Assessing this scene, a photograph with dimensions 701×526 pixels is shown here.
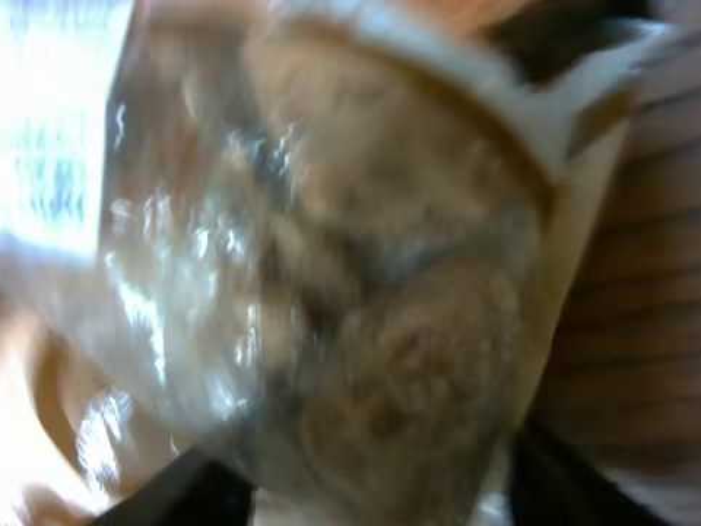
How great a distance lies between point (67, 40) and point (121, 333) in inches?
2.66

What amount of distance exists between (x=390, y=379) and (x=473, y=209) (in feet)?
0.10

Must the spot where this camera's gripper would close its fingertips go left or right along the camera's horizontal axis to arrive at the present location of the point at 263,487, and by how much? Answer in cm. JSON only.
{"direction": "left", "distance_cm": 2.1}

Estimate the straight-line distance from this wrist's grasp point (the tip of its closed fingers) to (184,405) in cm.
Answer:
3.9

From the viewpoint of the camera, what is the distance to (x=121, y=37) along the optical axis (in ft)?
0.34

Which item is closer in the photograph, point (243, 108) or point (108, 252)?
point (243, 108)

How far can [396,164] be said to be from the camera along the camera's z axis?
80mm

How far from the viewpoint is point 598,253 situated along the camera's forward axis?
3.31 inches

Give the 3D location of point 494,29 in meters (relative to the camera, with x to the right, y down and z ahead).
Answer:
(0.025, -0.040, 0.080)

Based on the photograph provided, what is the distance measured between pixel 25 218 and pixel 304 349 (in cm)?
9.1

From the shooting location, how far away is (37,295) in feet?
0.43

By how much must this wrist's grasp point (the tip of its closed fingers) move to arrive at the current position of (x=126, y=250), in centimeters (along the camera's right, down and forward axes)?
(-5.5, -3.7, 1.3)

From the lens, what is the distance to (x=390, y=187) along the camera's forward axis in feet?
0.26

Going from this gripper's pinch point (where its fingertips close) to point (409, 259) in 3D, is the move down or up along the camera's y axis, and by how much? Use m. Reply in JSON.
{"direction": "up", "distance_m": 0.035}

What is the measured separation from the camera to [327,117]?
0.08 metres

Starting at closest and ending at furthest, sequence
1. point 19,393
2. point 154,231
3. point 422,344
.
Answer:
point 422,344
point 154,231
point 19,393

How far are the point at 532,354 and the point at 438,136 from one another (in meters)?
0.04

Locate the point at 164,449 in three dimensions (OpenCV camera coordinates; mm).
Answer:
(-44, 44, 114)

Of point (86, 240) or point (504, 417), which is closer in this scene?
point (504, 417)

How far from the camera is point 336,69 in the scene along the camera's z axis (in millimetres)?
83

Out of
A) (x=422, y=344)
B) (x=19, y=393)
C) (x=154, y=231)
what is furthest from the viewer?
(x=19, y=393)

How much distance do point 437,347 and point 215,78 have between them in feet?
0.22

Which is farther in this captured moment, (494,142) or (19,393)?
(19,393)

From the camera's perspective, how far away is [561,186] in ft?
0.26

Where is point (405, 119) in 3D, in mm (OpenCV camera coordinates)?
(9, -25, 80)

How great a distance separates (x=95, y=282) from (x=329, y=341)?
68 mm

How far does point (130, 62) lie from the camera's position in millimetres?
103
